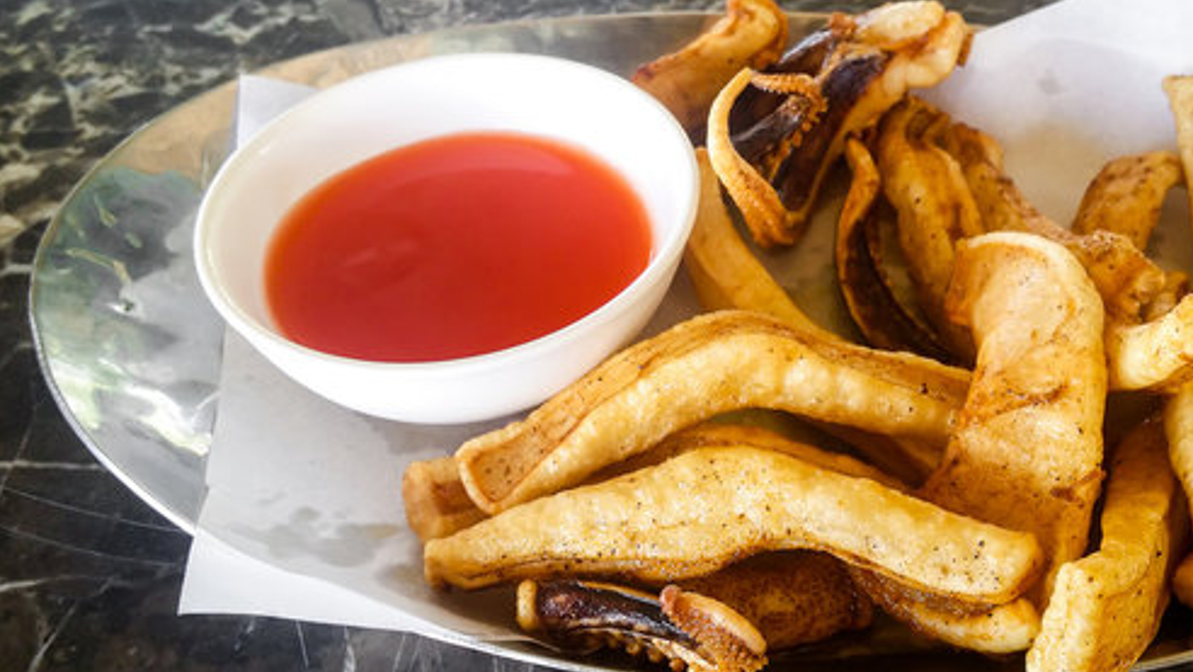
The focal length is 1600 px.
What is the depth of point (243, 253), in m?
0.29
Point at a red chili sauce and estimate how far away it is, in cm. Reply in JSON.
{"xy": [454, 248], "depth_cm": 29.6}
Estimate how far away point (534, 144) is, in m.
0.32
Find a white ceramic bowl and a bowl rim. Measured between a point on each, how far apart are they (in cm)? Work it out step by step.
White ceramic bowl: at (425, 117), depth: about 31.9 cm
Bowl rim: at (493, 357), depth: about 26.3 cm
Offset in the image plane: about 5.2 cm
Depth offset = 31.9 - 26.3 = 5.6 cm
Distance = sqrt(offset in the image plane^2 + depth offset^2) = sqrt(5.2^2 + 5.6^2) = 7.6 cm
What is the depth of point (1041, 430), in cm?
24.7
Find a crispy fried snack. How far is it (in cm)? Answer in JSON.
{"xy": [731, 530], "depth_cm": 24.1}
